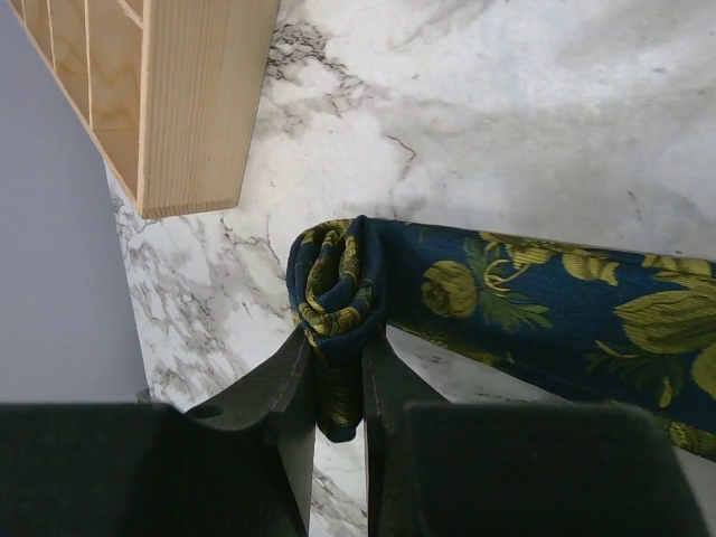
the spot at pixel 194,132 z distance from camera (inches)	8.0
range to the spot at pixel 223,342 (inches)	12.3
depth reading for the spot at pixel 434,370 (inches)	6.6
camera-to-spot at pixel 354,77 distance (inches)	6.5
depth reading for the spot at pixel 411,37 (inches)	5.6
